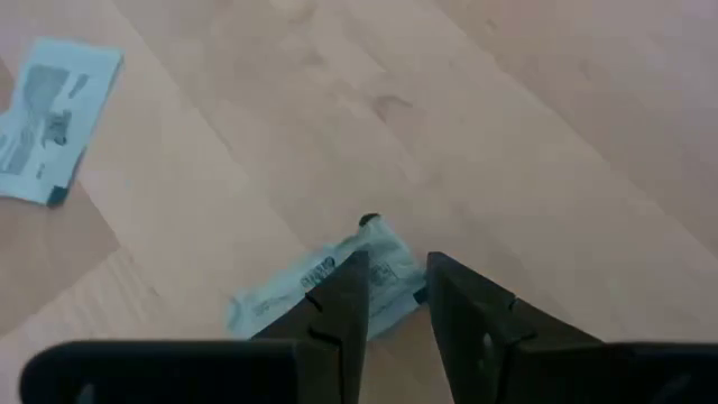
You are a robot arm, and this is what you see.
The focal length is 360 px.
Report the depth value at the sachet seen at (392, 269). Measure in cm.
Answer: 11.1
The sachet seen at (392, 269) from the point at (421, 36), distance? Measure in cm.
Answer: 8.6
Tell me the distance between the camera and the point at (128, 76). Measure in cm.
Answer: 13.5
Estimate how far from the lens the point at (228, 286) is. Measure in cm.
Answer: 11.3
